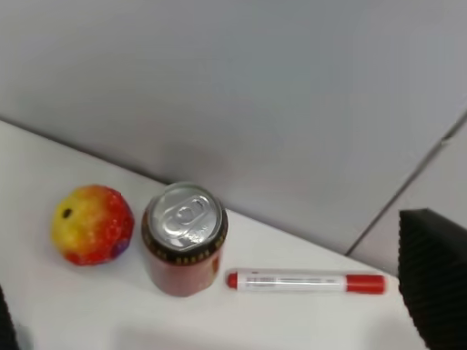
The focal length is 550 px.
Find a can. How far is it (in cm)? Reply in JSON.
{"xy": [184, 223], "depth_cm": 41.1}
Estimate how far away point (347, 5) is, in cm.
28.6
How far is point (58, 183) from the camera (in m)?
0.536
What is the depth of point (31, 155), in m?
0.545
